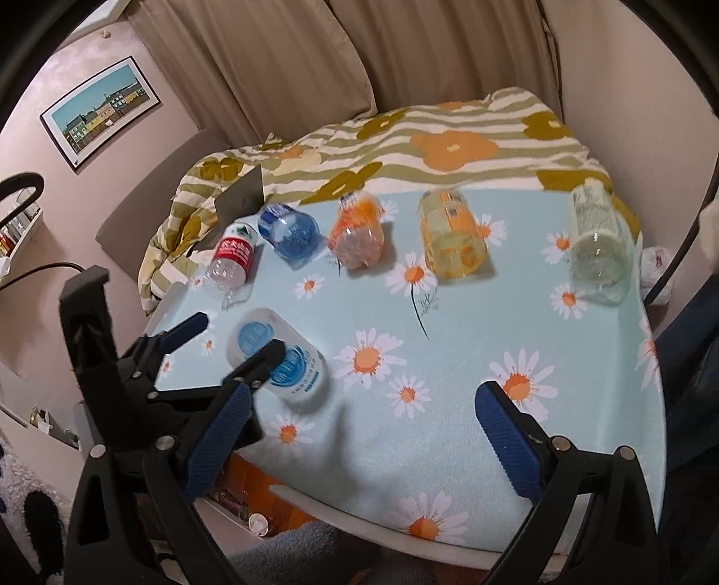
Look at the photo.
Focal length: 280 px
In the real scene, the spot at x=144, y=385 and the spot at x=440, y=462 are separated by 20.8 cm, point to point.
Of the spot at x=470, y=281 and the spot at x=440, y=462, the shallower in depth is the spot at x=440, y=462.
Depth-wise, of the spot at x=144, y=385 and the spot at x=396, y=425, the nearer is the spot at x=144, y=385.
The actual distance between the spot at x=443, y=208 and the spot at x=470, y=281 is close to 7.4 cm.
The camera is separated from the spot at x=406, y=313 by 25.9 cm.
